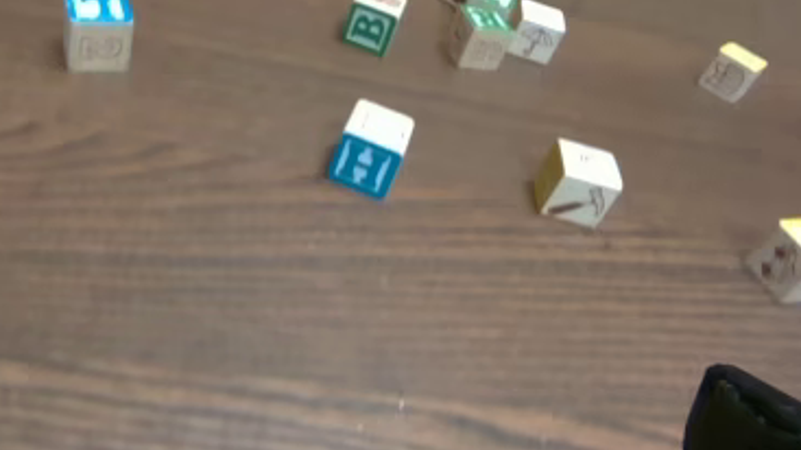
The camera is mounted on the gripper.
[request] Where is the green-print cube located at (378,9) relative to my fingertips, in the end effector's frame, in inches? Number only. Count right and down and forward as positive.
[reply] 1.6, 1.6, 14.2
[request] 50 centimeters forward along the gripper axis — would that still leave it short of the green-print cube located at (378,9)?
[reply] Nope
